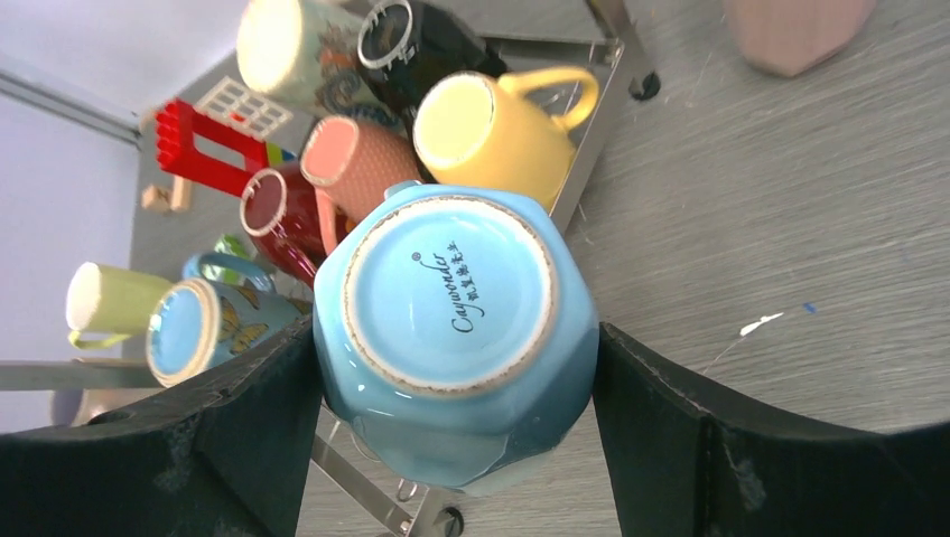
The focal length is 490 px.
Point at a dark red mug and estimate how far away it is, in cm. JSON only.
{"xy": [281, 217], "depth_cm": 37.8}
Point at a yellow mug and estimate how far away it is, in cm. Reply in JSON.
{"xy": [493, 144], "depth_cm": 26.5}
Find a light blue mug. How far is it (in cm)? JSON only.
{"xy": [456, 312], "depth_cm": 10.3}
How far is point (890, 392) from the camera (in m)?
0.269
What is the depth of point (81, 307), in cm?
56.5
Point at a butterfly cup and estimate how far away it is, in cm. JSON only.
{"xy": [215, 318], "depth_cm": 34.2}
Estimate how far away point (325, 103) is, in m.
0.352
